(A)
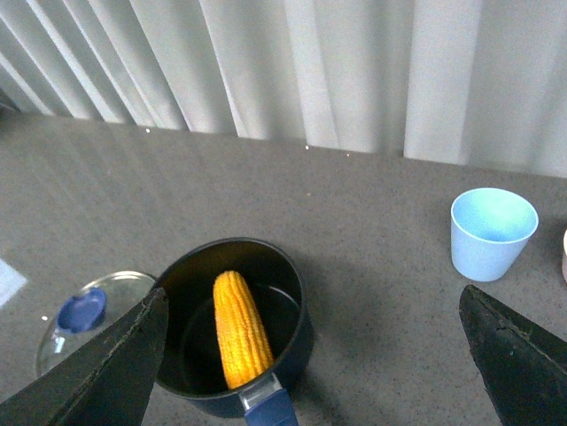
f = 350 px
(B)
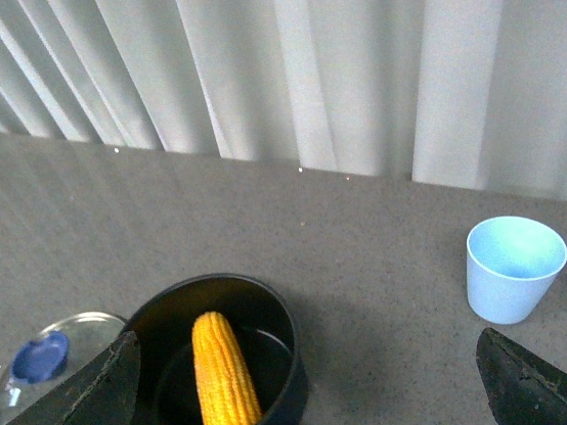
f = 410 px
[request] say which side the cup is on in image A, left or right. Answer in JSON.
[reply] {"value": "right"}
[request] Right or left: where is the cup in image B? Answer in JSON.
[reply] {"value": "right"}
